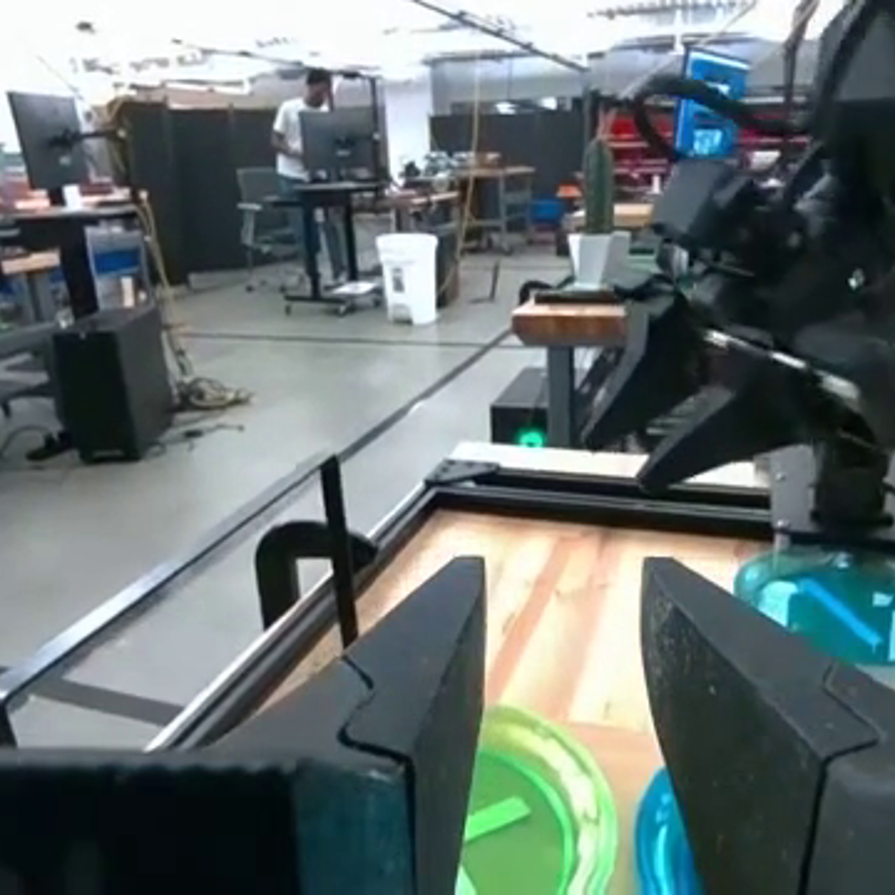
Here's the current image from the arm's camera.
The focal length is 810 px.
1. How far ahead of the fingertips is the blue plate located at 652,849, measured along the gripper's pointing direction?
5.9 inches
2. How far in front of the end effector tip, along its axis, is the green plate located at 540,809?
7.2 inches
3. Up or down in the image to point at the blue plate located at 652,849?
down
